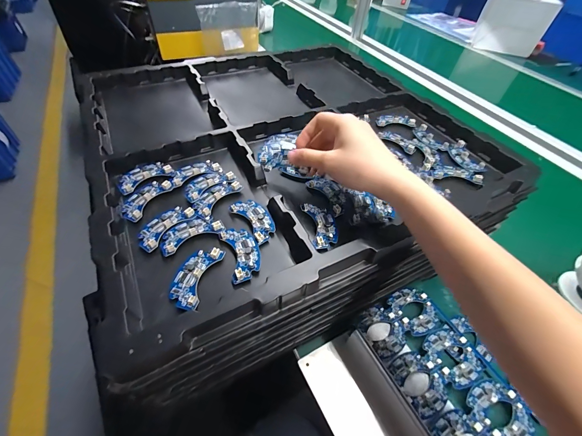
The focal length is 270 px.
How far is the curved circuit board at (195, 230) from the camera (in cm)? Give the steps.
Opposite edges: (159, 249), (221, 221)
Actual size ≈ 7.1 cm
Size in pixels = √((221 − 159)² + (249 − 221)²) = 68 px
Distance from the camera = focal length × actual size ÷ size in pixels = 270 × 7.1 ÷ 68 = 28.2 cm
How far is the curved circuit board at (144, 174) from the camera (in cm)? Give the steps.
Opposite edges: (117, 187), (169, 164)
Actual size ≈ 7.1 cm
Size in pixels = √((169 − 117)² + (187 − 164)²) = 57 px
Distance from the camera = focal length × actual size ÷ size in pixels = 270 × 7.1 ÷ 57 = 33.6 cm
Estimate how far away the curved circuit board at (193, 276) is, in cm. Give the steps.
Opposite edges: (215, 247), (181, 309)
Actual size ≈ 6.7 cm
Size in pixels = √((215 − 181)² + (309 − 247)²) = 71 px
Distance from the camera = focal length × actual size ÷ size in pixels = 270 × 6.7 ÷ 71 = 25.5 cm
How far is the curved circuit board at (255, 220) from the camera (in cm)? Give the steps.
Opposite edges: (234, 203), (267, 241)
Actual size ≈ 5.7 cm
Size in pixels = √((267 − 234)² + (241 − 203)²) = 50 px
Distance from the camera = focal length × actual size ÷ size in pixels = 270 × 5.7 ÷ 50 = 30.8 cm
